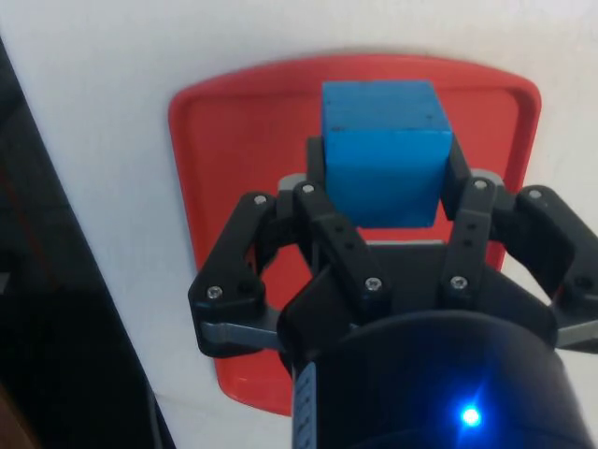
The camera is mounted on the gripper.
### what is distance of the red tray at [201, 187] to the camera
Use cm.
The camera is 44.8 centimetres from the red tray at [201, 187].

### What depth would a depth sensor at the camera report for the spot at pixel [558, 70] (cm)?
Estimated at 39.4 centimetres.

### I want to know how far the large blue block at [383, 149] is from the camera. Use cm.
It's about 19.5 centimetres away.

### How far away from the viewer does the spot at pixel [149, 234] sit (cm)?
Maybe 48.4 centimetres.

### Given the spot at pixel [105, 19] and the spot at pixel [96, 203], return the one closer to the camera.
Should be the spot at pixel [105, 19].

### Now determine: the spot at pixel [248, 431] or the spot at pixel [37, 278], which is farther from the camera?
The spot at pixel [37, 278] is the more distant one.

